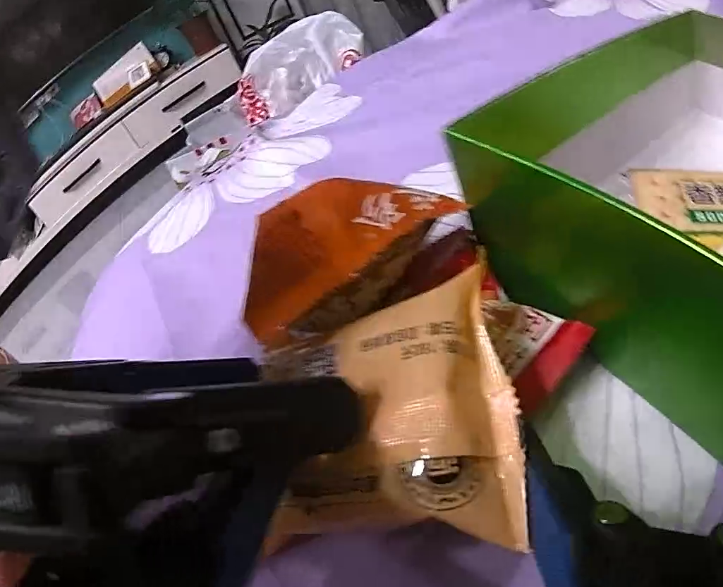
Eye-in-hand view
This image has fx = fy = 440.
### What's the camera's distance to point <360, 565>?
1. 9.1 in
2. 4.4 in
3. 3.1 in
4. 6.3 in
2

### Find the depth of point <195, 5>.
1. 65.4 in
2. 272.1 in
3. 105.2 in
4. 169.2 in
1

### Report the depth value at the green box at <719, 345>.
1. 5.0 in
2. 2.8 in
2

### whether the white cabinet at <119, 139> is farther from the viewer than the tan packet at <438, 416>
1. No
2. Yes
2

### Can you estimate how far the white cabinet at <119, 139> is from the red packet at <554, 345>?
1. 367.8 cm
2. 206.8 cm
2

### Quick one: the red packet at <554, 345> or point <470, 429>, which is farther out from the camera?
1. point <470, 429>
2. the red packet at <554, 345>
2

